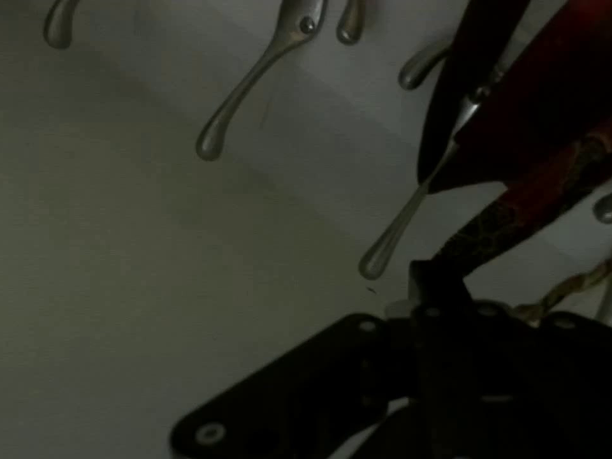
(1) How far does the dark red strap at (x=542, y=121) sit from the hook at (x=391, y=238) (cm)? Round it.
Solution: 7
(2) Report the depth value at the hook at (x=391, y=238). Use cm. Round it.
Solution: 20
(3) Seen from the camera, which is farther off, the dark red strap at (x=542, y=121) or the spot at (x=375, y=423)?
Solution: dark red strap at (x=542, y=121)
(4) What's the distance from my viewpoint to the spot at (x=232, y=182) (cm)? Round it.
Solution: 26
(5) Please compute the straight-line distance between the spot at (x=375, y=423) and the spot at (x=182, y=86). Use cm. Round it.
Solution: 22
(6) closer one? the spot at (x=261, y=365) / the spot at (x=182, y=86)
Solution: spot at (x=261, y=365)
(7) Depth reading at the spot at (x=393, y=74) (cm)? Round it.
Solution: 21
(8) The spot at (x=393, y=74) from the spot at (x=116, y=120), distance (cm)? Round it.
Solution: 15
